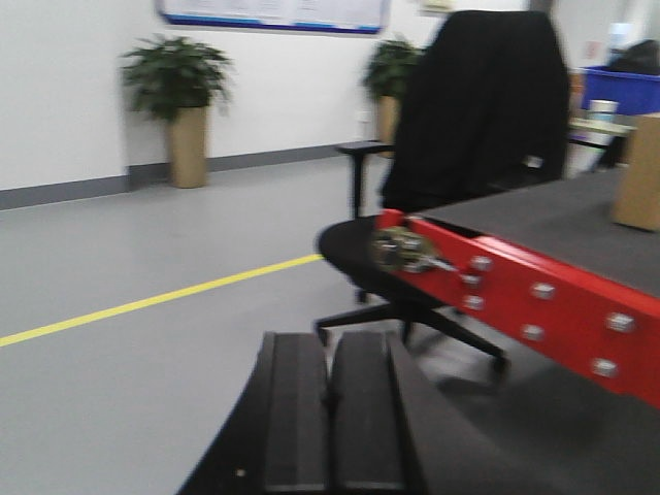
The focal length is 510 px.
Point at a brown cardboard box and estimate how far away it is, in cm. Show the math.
Pixel: (636, 185)
Edges: (635, 124), (635, 228)
Apparent size = 228 - 124 = 104 px
Real size: about 16.5 cm
Depth = focal length * real size / apparent size = 510 * 16.5 / 104 = 80.9 cm
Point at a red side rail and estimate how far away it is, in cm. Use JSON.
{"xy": [535, 298], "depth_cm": 63.2}
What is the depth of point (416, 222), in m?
0.764
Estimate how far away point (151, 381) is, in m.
1.596
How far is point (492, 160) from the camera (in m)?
1.386
